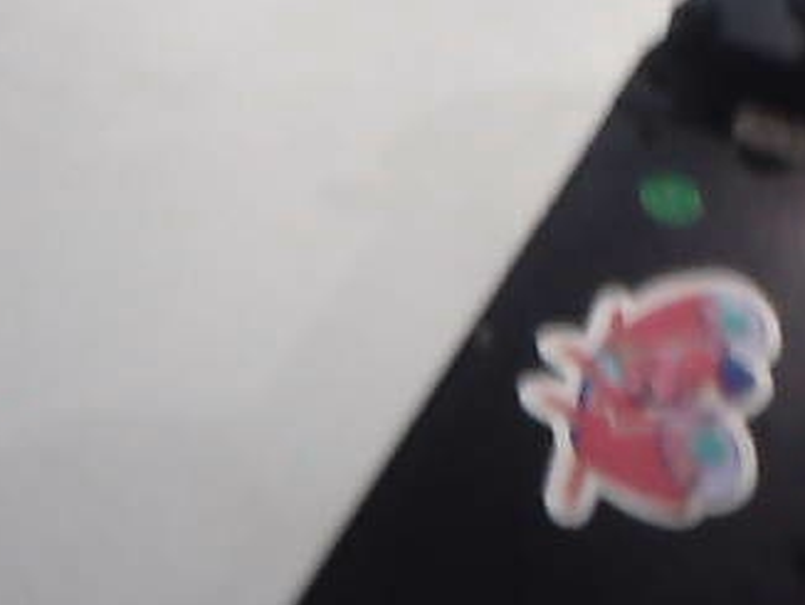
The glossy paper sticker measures 3.7 cm across.
